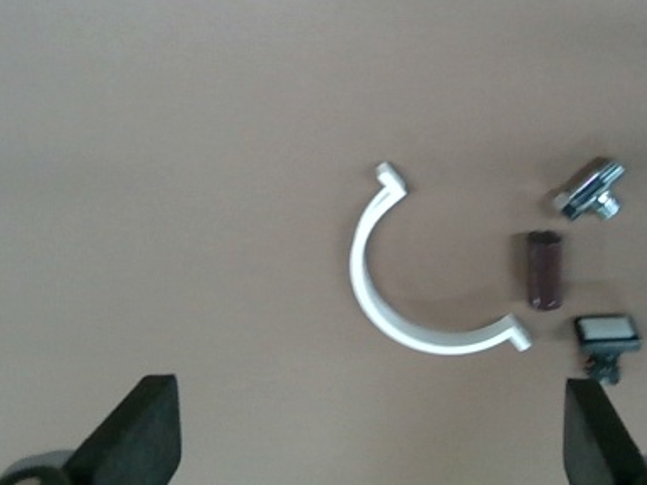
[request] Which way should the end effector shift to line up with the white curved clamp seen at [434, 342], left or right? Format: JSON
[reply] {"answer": "right"}
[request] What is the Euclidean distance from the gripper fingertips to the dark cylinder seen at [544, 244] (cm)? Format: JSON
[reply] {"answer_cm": 38.4}
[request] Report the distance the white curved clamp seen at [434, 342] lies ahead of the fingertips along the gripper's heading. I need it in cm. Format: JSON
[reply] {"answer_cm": 39.2}
